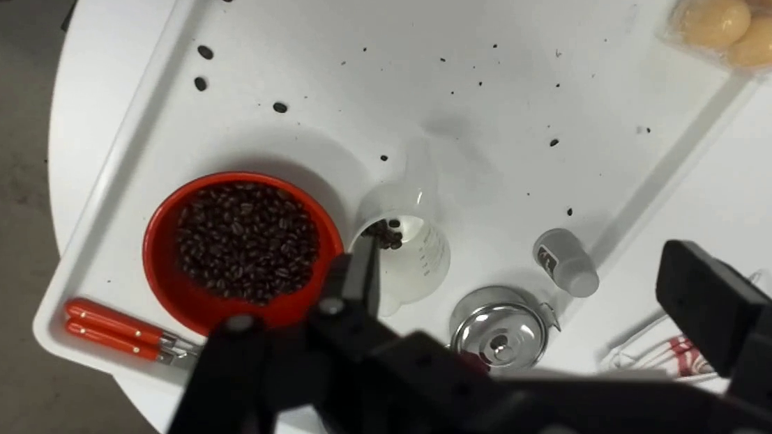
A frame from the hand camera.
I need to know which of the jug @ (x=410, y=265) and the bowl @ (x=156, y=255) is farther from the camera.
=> the jug
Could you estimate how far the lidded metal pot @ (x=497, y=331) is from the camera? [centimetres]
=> 49.2cm
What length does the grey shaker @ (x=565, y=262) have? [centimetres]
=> 7.5cm
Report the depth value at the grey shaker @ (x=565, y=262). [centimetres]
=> 45.1cm
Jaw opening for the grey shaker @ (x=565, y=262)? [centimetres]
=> 4.1cm
